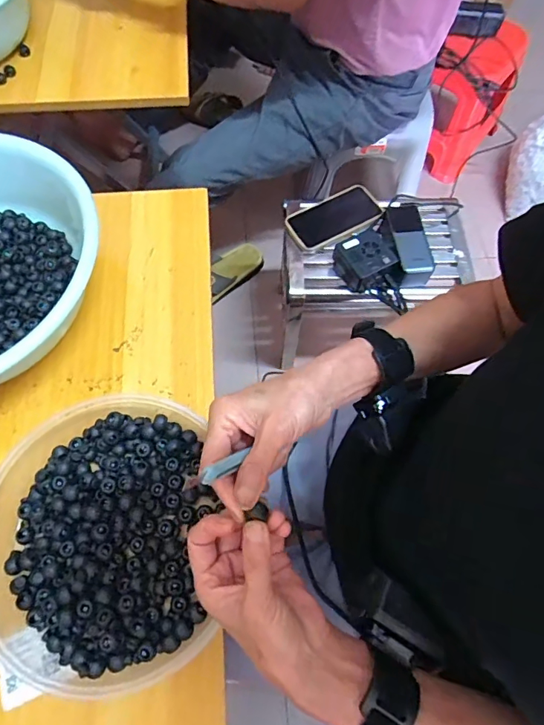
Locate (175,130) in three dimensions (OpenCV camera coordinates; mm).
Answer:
(-289, -691, 1315)

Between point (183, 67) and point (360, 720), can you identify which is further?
point (183, 67)

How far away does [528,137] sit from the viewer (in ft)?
3.777

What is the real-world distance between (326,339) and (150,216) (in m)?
0.639

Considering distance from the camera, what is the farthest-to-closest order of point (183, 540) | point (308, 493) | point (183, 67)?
point (183, 67) > point (308, 493) > point (183, 540)

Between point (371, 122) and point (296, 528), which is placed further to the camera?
point (371, 122)

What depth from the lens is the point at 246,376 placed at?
3.274 ft

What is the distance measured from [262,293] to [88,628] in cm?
83.9

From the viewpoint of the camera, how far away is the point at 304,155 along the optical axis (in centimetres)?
84.2

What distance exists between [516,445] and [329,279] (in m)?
0.457

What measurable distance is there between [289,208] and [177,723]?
73.0 centimetres

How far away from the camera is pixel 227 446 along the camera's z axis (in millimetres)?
321

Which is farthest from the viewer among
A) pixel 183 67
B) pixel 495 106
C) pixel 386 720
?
pixel 495 106

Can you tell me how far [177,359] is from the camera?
1.613 ft

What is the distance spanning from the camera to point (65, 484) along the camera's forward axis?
0.411m

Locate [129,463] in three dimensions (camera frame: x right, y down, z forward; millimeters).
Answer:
(-136, 96, 436)

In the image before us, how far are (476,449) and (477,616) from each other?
12.1cm

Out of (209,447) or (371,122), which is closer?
(209,447)

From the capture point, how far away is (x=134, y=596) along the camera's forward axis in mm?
383

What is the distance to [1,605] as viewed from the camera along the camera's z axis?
1.283 feet

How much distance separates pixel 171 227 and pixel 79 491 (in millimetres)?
321

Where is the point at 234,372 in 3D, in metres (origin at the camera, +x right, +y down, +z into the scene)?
(-0.083, 0.020, 0.995)

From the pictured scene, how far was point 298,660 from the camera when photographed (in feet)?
0.978
